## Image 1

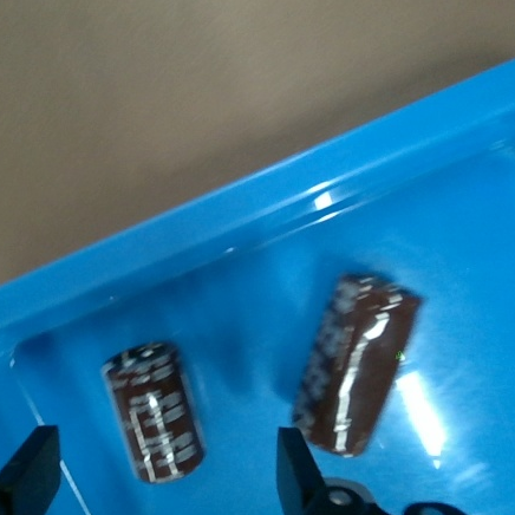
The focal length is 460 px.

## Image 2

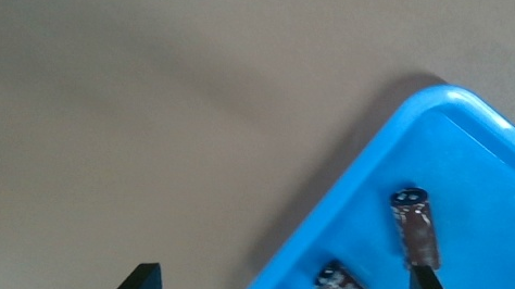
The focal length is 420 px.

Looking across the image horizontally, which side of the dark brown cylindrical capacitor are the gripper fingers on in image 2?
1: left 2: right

1

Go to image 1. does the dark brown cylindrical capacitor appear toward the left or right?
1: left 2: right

1

